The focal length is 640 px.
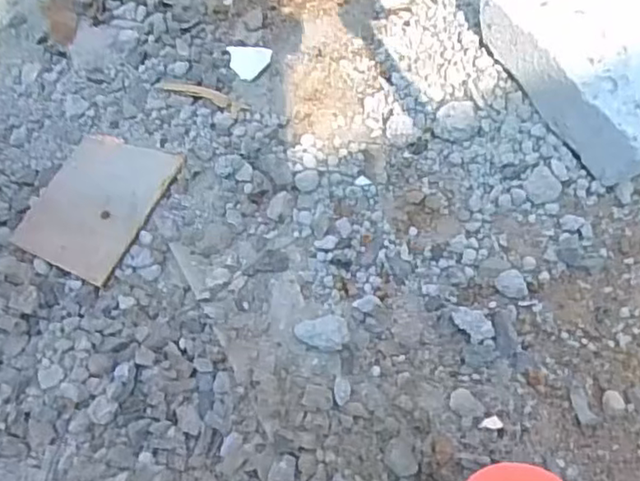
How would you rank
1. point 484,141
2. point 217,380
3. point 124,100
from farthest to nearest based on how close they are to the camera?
1. point 124,100
2. point 484,141
3. point 217,380

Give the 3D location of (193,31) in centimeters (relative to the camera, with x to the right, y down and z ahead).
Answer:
(-14.9, -24.5, 75.5)

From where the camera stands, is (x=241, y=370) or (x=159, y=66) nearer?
(x=241, y=370)

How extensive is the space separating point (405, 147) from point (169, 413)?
33.7cm

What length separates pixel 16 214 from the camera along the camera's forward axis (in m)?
0.635

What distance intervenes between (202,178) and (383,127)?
0.194 metres

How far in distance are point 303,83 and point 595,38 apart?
29.5 centimetres

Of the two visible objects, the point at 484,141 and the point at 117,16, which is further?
the point at 117,16

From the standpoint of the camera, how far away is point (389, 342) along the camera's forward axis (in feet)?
1.958

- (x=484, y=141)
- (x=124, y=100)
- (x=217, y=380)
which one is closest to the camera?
(x=217, y=380)

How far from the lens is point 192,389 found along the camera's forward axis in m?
0.564

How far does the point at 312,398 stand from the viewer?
1.849ft

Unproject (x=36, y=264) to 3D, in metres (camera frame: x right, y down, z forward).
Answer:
(-0.272, 0.023, 0.616)

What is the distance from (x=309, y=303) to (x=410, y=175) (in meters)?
0.164

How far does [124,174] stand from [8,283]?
0.151 m

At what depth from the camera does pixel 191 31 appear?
75.5 centimetres

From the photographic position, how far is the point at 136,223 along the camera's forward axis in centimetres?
63.7

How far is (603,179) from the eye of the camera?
1.986ft

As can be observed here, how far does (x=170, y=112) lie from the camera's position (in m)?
0.701

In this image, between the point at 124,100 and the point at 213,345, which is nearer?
the point at 213,345

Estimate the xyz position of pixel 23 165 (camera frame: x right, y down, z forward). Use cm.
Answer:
(-30.6, -7.7, 66.3)

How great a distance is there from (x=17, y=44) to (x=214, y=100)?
245 millimetres

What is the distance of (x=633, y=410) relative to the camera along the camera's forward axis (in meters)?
0.546
